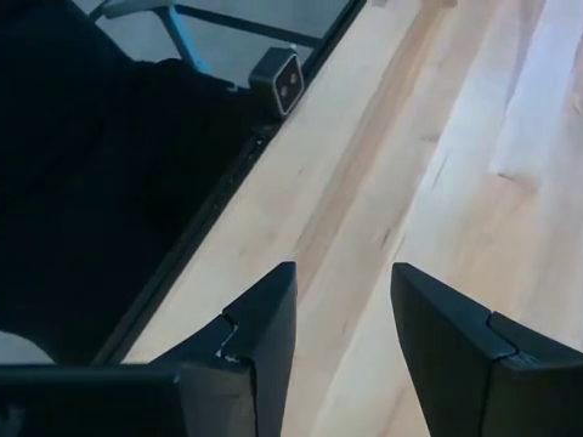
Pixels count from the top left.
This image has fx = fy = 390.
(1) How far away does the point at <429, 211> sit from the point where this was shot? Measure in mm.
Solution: 311 millimeters
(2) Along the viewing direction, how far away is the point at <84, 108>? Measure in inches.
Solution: 24.6 inches
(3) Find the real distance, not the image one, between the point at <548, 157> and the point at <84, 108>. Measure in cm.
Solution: 62.8 centimeters
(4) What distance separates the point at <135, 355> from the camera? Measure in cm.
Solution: 28.7 centimeters
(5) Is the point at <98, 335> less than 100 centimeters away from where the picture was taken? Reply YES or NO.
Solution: YES
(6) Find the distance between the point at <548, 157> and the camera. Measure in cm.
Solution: 32.1 centimeters
